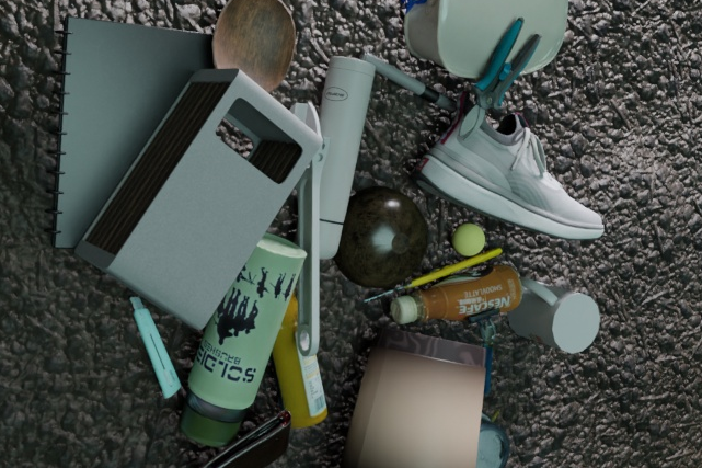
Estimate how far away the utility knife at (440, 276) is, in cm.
122.1
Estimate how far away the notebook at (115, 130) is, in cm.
104.0
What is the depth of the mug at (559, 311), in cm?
126.5
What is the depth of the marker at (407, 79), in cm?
117.9
